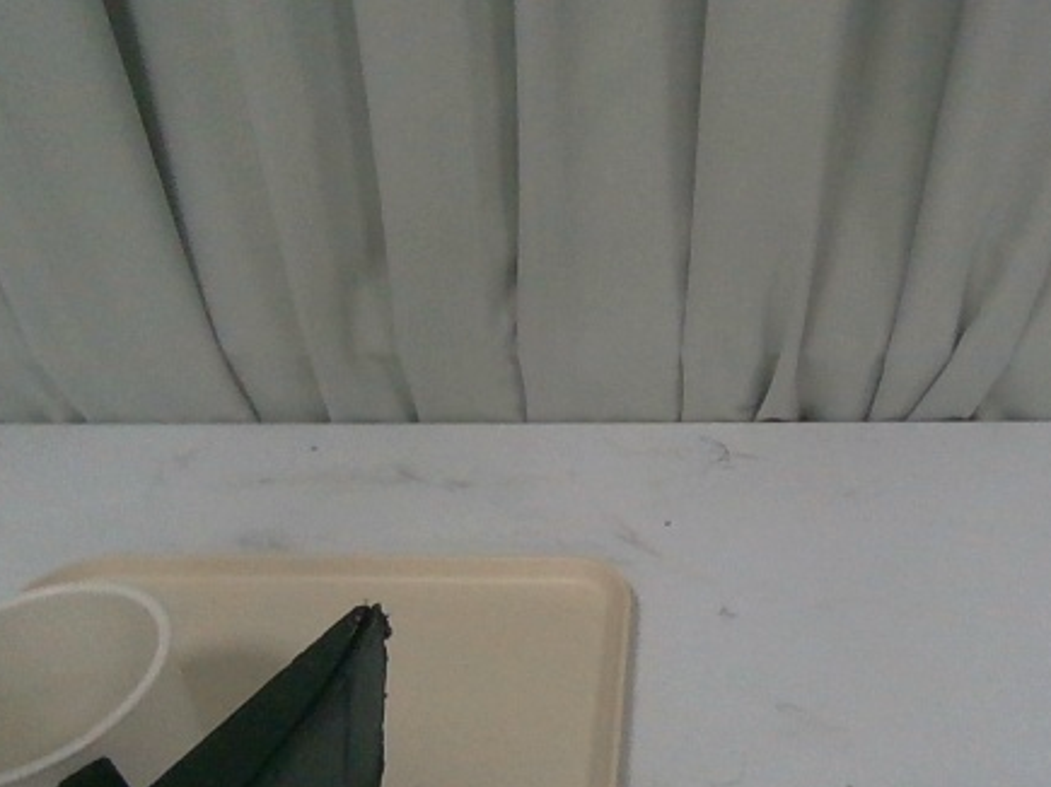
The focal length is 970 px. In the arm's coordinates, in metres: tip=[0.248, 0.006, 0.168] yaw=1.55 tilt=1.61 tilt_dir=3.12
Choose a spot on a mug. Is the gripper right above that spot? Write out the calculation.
Mug: pixel (64, 679)
Where the gripper would land: below the picture
Offset right in the picture ≈ -0.252 m
Offset up in the picture ≈ 0.206 m
Picture right, in the arm's axes = (cos(yaw), sin(yaw)) = (cos(1.55), sin(1.55)) = (0.021, 1.000)
Picture up, in the arm's axes = (-sin(yaw), cos(yaw)) = (-1.000, 0.021)
Move = offset right × picture right + offset up × picture up = -0.252 × (0.021, 1.000) + 0.206 × (-1.000, 0.021) = (-0.211, -0.248) m
Target = tip + move = (0.248, 0.006) + (-0.211, -0.248) = (0.037, -0.242) m
Length of the move = √((-0.211)² + (-0.248)²) = 0.326 m
Lined up (within 0.02 m)? 0.326 ≥ 0.02, so no
